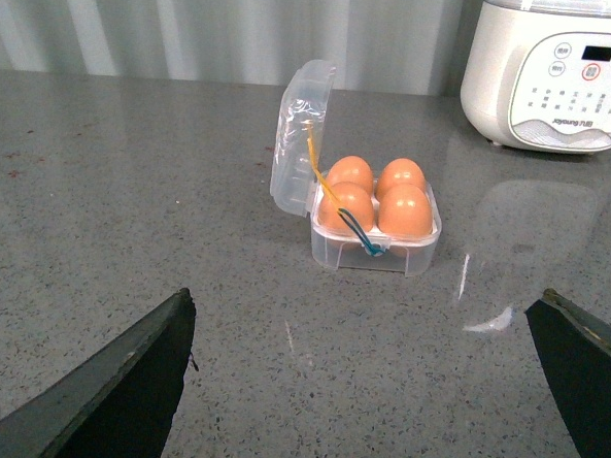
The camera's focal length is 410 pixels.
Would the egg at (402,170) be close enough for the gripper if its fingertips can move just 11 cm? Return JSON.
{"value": false}

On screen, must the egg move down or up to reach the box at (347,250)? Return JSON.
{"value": "down"}

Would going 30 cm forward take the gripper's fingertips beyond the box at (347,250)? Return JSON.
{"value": true}

